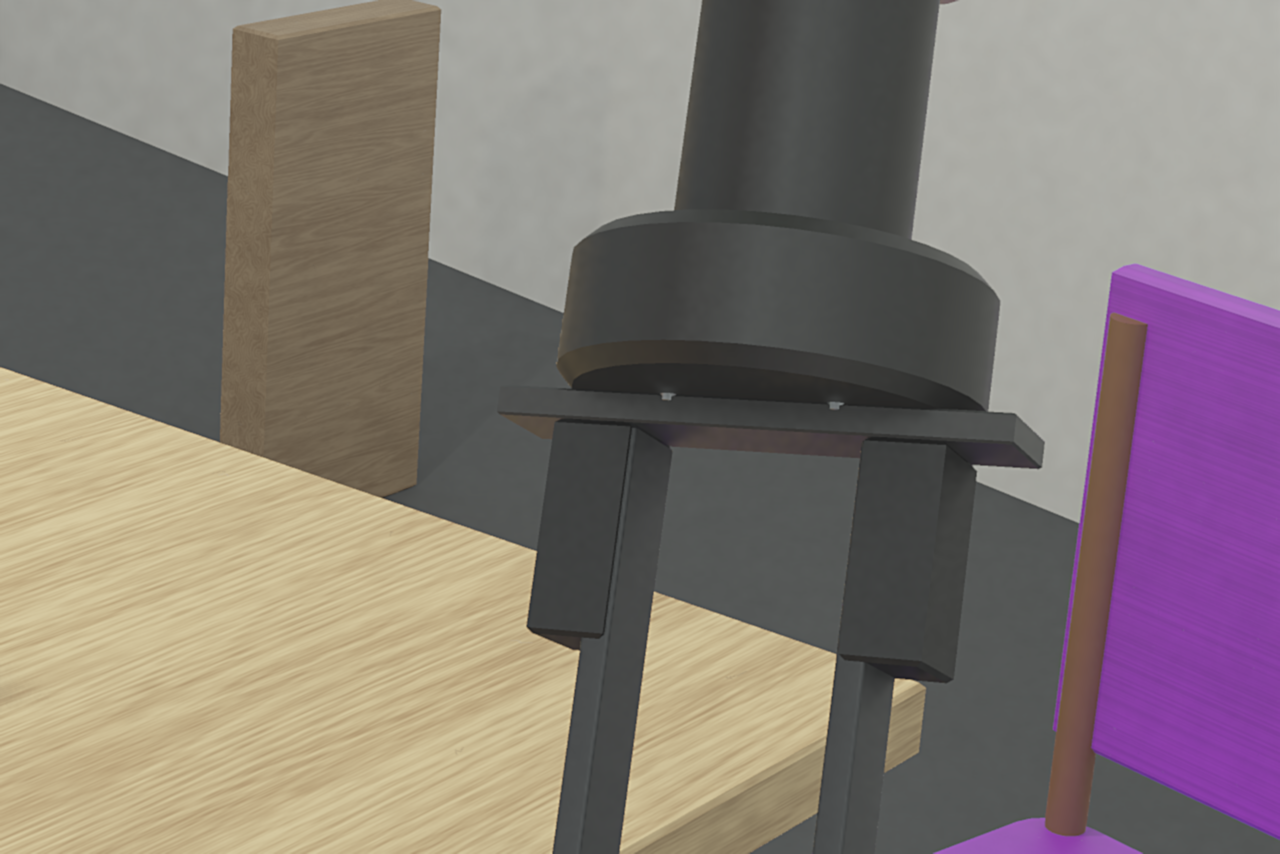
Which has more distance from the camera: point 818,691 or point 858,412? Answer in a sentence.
Comparing point 858,412 with point 818,691, the object at greater depth is point 818,691.
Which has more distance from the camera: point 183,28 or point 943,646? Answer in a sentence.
Comparing point 943,646 with point 183,28, the object at greater depth is point 183,28.
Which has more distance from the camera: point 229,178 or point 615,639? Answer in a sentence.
Comparing point 615,639 with point 229,178, the object at greater depth is point 229,178.
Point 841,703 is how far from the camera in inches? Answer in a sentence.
The distance between the lens and point 841,703 is 22.4 in.
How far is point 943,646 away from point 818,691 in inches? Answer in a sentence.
The segment joining point 943,646 and point 818,691 has a length of 21.2 in.
